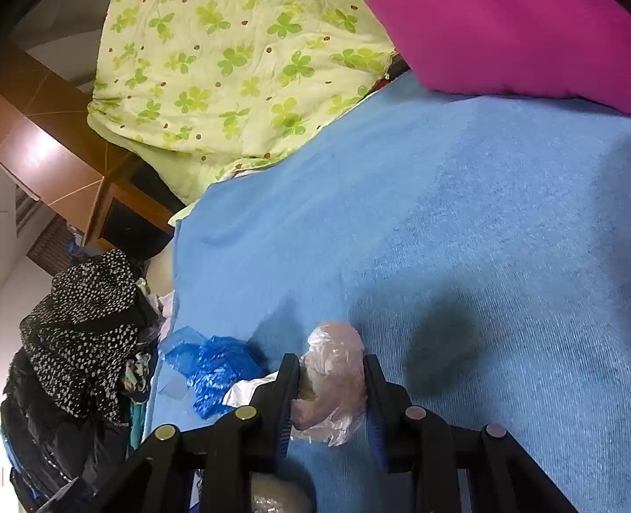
is the spot at pixel <438, 338> closer than 0.2 m to the camera Answer: yes
Checking: how far is the spot at pixel <481, 237> from my camera right now? [m] Reply in plain English. Answer: About 0.16 m from the camera.
how far apart the spot at pixel <438, 338> and the spot at pixel <319, 79>
[m] Reply in plain English. Answer: Straight line: 0.74 m.
Judging by depth only, is the spot at pixel <274, 451> nearer to the viewer than the spot at pixel <472, 229>? Answer: yes
